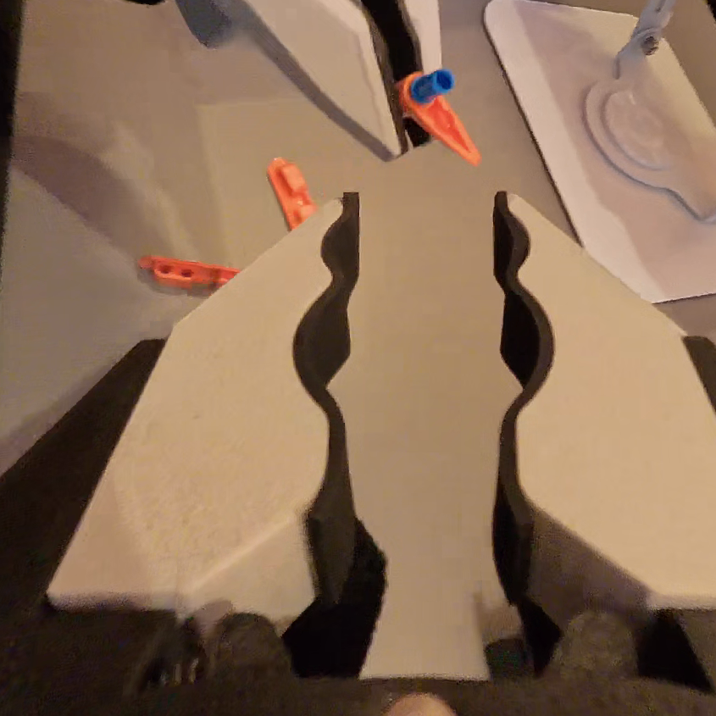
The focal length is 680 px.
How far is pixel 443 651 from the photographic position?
263 mm

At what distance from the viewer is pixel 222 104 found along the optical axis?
316 millimetres

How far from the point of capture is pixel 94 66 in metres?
0.300

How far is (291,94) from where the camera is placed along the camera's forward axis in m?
0.332

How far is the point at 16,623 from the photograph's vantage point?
68mm

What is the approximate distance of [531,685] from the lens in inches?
2.19

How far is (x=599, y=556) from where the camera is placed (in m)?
0.067
